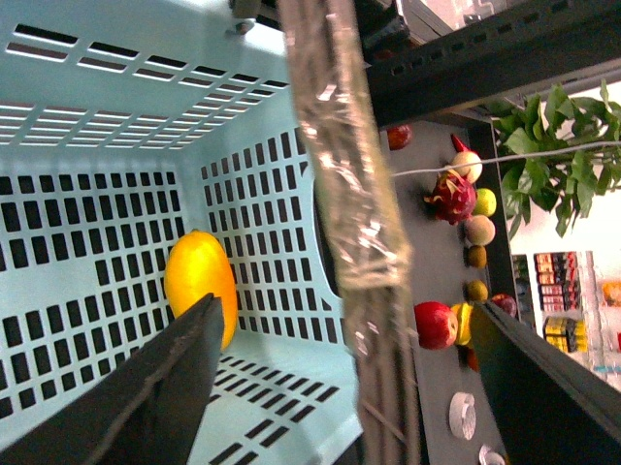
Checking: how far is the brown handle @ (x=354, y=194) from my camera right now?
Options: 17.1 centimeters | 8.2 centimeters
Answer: 8.2 centimeters
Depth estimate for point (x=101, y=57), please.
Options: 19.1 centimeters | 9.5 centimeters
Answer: 19.1 centimeters
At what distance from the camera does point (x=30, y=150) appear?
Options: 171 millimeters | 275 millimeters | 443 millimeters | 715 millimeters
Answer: 275 millimeters
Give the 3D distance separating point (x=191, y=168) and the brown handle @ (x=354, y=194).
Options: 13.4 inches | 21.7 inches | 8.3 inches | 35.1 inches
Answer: 13.4 inches
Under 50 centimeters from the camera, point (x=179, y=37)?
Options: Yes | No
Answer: Yes
